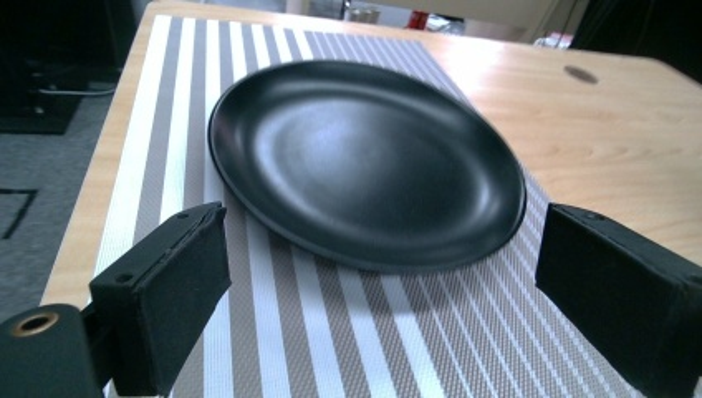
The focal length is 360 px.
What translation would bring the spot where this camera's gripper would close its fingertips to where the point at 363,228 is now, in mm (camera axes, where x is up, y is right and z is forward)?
(-11, -2, 104)

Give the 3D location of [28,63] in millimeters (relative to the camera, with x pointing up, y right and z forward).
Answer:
(493, -1175, 1306)

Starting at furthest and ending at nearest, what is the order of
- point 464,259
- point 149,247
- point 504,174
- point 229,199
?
point 504,174 > point 229,199 > point 464,259 > point 149,247

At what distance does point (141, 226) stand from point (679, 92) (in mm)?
723

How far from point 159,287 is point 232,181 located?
133mm

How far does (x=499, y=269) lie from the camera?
0.722 ft

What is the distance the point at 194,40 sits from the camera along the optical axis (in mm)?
334

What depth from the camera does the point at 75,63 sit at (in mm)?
1377

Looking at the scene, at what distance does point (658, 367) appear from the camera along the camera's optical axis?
0.202 ft

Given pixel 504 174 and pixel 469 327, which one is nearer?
pixel 469 327

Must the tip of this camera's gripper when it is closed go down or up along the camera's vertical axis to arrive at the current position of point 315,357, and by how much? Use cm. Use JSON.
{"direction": "down", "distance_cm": 6.5}

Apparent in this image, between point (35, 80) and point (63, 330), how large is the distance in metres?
1.66

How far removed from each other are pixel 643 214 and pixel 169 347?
0.36m

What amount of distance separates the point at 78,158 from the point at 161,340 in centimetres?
129.5

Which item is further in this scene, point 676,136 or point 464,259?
point 676,136

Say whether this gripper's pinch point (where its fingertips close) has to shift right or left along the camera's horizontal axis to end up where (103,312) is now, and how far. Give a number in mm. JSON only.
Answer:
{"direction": "left", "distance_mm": 51}

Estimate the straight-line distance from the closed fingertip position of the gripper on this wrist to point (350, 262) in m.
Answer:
0.06

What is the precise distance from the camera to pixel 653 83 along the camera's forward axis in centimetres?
54.1

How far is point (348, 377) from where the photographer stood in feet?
0.52

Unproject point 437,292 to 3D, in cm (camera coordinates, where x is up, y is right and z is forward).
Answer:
(-5.3, 4.9, 20.0)

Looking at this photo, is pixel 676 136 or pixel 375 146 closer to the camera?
pixel 375 146

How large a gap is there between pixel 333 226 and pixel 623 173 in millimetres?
295

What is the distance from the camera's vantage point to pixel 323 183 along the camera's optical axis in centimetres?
23.9

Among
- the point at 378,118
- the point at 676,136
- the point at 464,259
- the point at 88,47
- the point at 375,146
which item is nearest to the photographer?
the point at 464,259

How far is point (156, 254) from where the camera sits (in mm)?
66

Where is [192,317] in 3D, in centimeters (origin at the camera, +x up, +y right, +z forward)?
(-2.5, -3.3, 7.4)

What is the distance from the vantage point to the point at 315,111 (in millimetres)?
290
